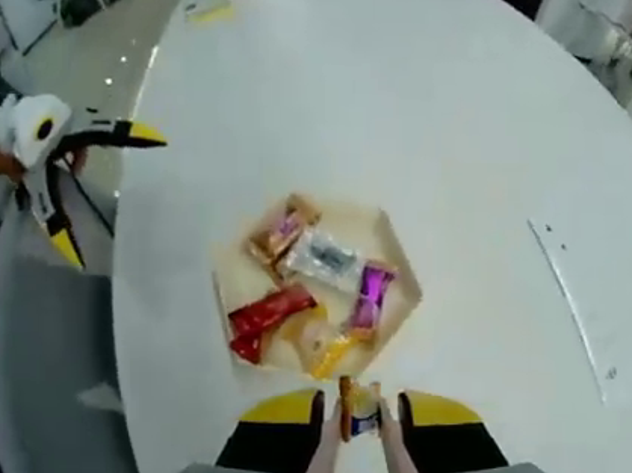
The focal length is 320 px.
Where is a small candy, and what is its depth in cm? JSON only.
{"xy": [377, 277], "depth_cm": 34.2}
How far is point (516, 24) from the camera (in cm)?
75.9
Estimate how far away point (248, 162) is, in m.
0.423
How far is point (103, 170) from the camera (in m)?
0.363
